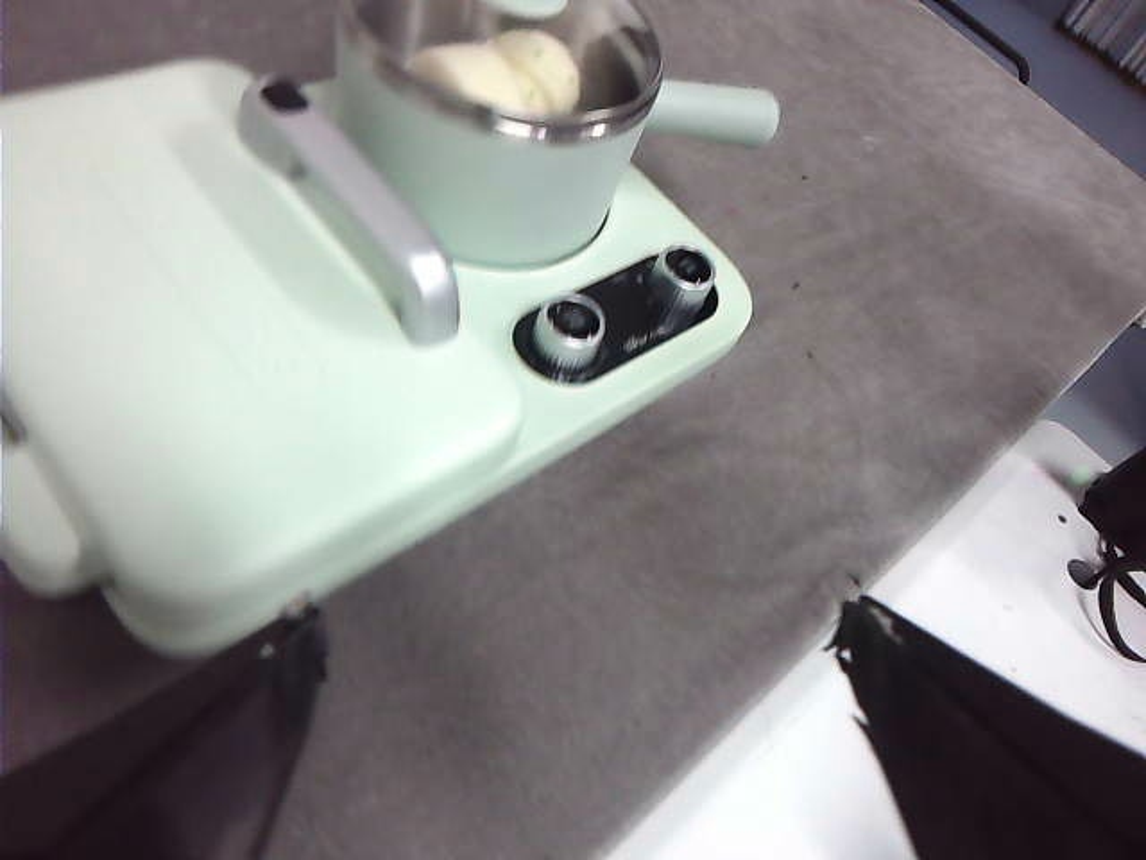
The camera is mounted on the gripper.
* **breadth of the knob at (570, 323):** 3.2 cm
